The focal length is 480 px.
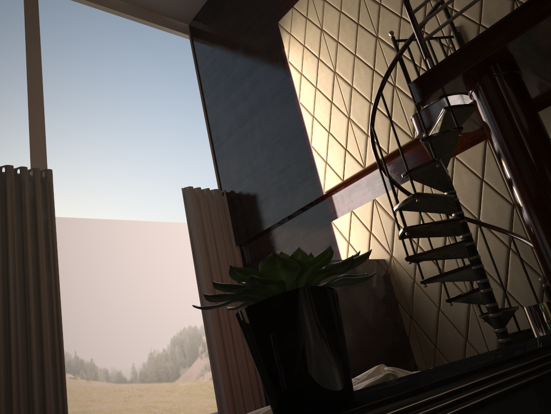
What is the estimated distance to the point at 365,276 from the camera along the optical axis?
660mm

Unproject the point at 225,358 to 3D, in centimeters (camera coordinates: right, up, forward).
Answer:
(-60, -181, 571)

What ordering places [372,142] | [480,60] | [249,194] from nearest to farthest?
1. [480,60]
2. [372,142]
3. [249,194]

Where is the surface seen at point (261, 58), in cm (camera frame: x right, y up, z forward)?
(-18, 195, 627)

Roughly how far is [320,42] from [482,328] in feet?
11.3

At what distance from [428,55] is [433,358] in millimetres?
2522

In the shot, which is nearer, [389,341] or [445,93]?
[445,93]

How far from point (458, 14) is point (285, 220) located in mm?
3269

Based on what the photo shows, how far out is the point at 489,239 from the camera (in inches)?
150

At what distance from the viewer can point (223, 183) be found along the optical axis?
22.2ft

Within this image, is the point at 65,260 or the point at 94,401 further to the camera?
the point at 65,260

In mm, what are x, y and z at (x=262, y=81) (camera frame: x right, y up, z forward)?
(-165, 1631, 6222)

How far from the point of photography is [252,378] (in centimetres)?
578

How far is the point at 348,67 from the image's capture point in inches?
200

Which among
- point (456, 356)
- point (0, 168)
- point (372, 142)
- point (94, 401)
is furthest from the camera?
point (94, 401)

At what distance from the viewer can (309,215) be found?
5.52 meters

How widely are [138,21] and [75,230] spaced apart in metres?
3.60

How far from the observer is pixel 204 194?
6.50 meters

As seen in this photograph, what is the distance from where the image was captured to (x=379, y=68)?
4.76 m

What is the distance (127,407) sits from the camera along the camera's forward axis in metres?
5.46

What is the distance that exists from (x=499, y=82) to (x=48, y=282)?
14.3ft

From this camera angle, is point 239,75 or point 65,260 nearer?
point 65,260

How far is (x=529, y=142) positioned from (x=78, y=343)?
16.2 ft
